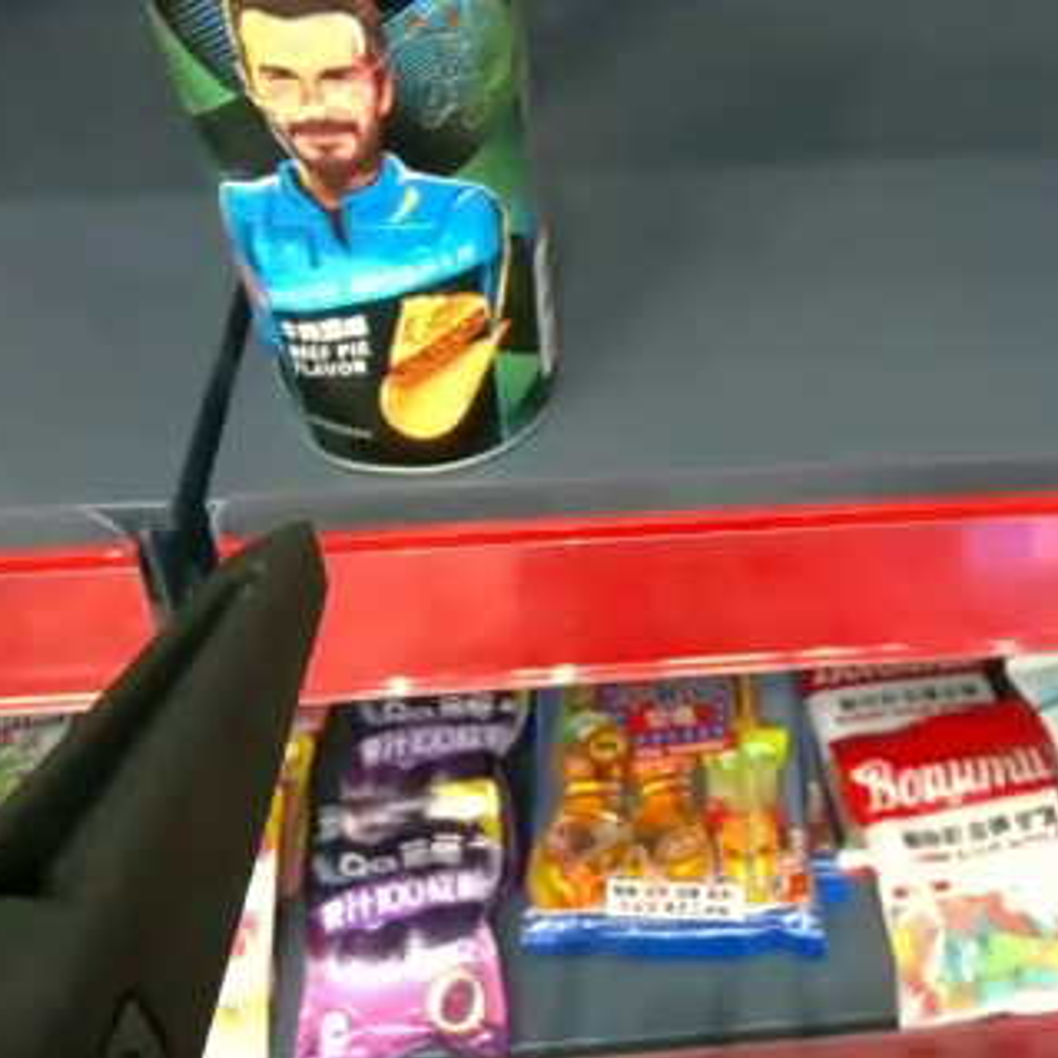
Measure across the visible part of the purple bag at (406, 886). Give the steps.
True size ≈ 10.3 cm
Endpoints: (310, 880), (495, 892)
Apparent size = √((495 - 310)² + (892 - 880)²) = 185 px
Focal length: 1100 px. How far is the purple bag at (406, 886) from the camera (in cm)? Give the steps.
Distance = focal length × true size / apparent size = 1100 × 10.3 / 185 = 61.2 cm
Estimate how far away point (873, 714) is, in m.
0.647
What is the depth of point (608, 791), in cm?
60.9
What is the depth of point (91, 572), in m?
0.238
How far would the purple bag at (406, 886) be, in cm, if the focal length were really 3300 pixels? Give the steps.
Distance = focal length × true size / apparent size = 3300 × 10.3 / 185 = 183.7 cm
